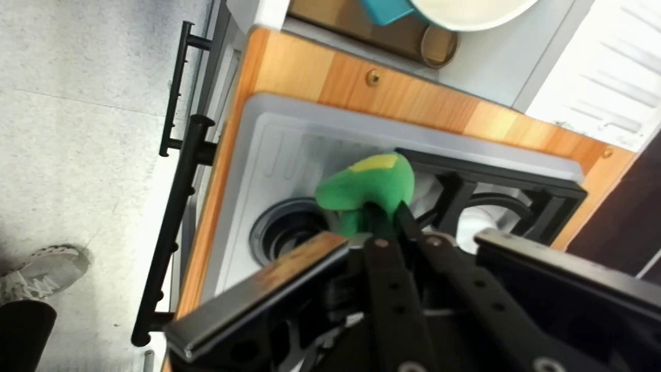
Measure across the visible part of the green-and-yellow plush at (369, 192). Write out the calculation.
Physical size ≈ 3.6 cm
Edges: (336, 210), (412, 170)
Size in pixels = √((412 − 336)² + (210 − 170)²) = 86 px
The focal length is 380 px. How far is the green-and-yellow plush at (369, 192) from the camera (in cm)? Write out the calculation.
Distance from the camera = focal length × physical size ÷ size in pixels = 380 × 3.6 ÷ 86 = 15.9 cm
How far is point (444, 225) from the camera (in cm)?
19.8
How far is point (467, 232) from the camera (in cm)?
22.2
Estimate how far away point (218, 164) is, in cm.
18.0
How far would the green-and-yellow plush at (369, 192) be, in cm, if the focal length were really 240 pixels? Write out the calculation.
Distance from the camera = focal length × physical size ÷ size in pixels = 240 × 3.6 ÷ 86 = 10.0 cm
